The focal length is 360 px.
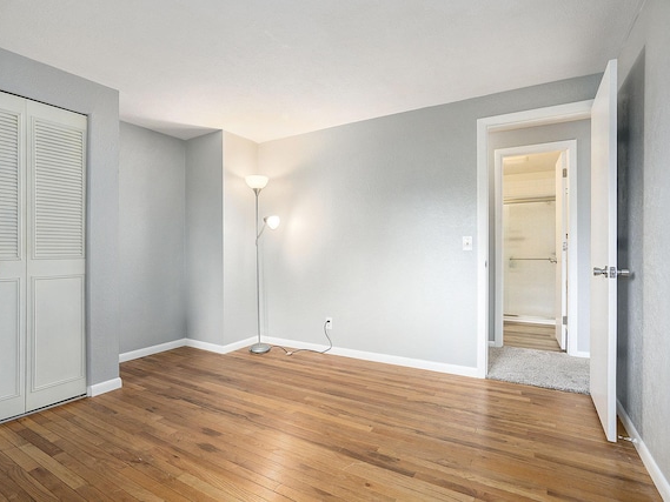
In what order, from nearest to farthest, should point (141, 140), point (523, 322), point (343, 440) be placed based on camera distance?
point (343, 440) → point (141, 140) → point (523, 322)

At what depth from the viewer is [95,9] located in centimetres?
189

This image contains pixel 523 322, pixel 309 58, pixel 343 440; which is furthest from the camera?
pixel 523 322

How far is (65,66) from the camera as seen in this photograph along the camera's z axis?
8.06 feet

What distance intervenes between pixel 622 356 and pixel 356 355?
2133 millimetres

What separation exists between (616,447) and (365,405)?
1.42 meters

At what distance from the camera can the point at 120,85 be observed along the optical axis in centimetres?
274

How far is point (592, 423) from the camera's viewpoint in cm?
220

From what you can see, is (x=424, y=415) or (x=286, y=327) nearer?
(x=424, y=415)

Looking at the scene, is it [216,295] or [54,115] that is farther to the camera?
[216,295]

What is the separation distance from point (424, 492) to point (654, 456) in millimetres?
1094

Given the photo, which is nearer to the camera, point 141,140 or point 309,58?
point 309,58

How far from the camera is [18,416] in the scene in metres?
2.32

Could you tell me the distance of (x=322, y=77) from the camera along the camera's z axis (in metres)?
2.65

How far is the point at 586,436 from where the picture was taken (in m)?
2.05

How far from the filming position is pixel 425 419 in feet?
7.48

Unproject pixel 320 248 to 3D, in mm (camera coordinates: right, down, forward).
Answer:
(-156, -25, 3852)

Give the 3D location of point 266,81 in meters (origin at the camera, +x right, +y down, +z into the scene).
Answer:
(-0.52, -1.29, 2.72)

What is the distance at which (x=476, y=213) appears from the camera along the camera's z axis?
304 centimetres

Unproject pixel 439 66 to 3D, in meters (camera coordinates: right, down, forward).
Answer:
(0.73, -1.30, 2.51)

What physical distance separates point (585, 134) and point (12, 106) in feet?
15.5

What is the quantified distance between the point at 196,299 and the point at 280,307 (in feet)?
3.15

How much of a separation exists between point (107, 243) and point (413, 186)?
8.62ft
